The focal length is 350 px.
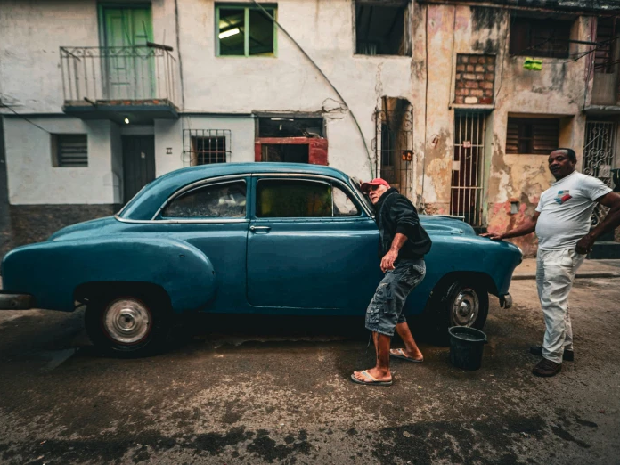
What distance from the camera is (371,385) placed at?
9.72ft

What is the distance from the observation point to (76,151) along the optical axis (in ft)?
26.8

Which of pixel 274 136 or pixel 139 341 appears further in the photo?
pixel 274 136

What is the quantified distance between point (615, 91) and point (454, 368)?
11193 millimetres

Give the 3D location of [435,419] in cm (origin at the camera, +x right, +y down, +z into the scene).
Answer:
(90, 134, 254)

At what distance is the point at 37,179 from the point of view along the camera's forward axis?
7924 millimetres

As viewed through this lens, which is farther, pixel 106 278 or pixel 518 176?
pixel 518 176

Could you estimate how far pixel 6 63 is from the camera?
25.4 ft

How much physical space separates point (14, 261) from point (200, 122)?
6022mm

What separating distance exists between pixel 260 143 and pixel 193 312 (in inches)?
234

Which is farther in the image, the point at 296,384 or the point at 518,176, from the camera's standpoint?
the point at 518,176

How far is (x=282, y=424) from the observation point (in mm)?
2422

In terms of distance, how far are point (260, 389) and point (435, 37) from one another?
9437 millimetres

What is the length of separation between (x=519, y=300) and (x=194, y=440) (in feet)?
17.4

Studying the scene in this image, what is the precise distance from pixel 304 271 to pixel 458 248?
1562 mm

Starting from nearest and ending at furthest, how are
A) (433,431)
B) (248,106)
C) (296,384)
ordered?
(433,431) → (296,384) → (248,106)

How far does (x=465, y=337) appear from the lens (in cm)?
348

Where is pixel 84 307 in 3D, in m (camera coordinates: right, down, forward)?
(-3.29, 1.09, 4.92)

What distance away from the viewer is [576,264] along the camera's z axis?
321cm

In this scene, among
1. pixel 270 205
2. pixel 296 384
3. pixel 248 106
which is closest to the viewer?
pixel 296 384

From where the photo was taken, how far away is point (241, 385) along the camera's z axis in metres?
2.92

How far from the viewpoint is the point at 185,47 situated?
817 cm

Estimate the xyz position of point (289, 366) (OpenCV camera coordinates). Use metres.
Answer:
(-0.19, 1.26, 3.25)
